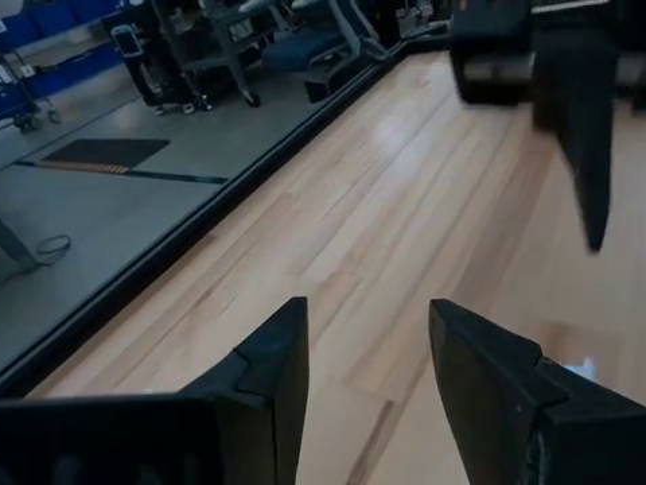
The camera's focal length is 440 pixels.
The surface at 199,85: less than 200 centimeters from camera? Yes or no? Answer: no
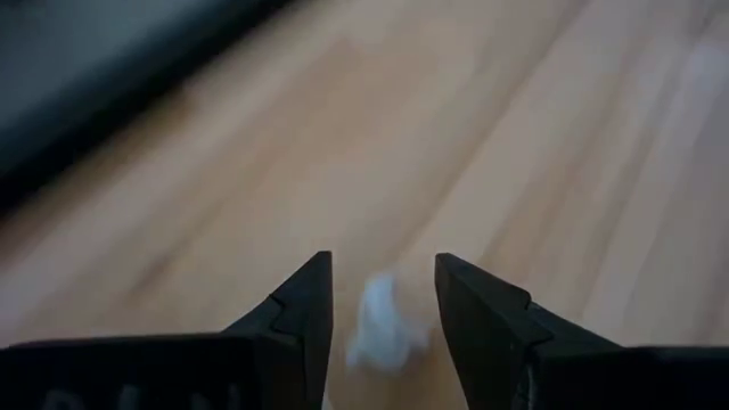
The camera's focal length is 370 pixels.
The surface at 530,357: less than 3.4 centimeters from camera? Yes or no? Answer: no
